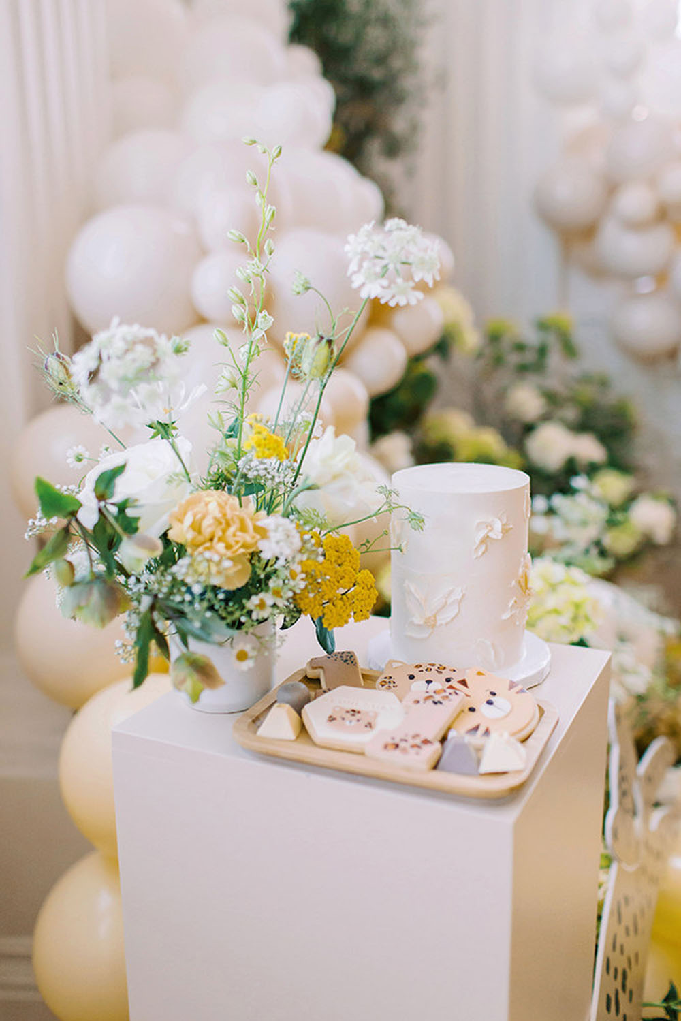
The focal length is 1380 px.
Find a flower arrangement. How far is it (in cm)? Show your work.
Pixel: (243, 490)
Endpoints: (129, 658), (370, 225)
Size in the image = √((370 - 129)² + (658 - 225)²) = 496 px
True size ≈ 46.2 cm
Distance from the camera = focal length · true size / size in the image = 1380 · 46.2 / 496 = 128.5 cm
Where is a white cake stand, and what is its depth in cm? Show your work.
Pixel: (517, 672)
Endpoints: (368, 650), (549, 664)
Size in the image = √((549 - 368)² + (664 - 650)²) = 182 px
True size ≈ 19.8 cm
Distance from the camera = focal length · true size / size in the image = 1380 · 19.8 / 182 = 150.1 cm
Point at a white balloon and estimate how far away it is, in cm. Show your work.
Pixel: (133, 268)
Endpoints: (67, 280), (199, 256)
Size in the image = √((199 - 67)² + (280 - 256)²) = 134 px
True size ≈ 19.3 cm
Distance from the camera = focal length · true size / size in the image = 1380 · 19.3 / 134 = 198.8 cm
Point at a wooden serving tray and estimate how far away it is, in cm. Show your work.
Pixel: (380, 767)
Endpoints: (233, 731), (533, 767)
Size in the image = √((533 - 233)² + (767 - 731)²) = 302 px
True size ≈ 27.7 cm
Distance from the camera = focal length · true size / size in the image = 1380 · 27.7 / 302 = 126.6 cm
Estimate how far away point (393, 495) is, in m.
1.424
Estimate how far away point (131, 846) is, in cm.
139.4
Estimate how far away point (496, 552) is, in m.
1.397
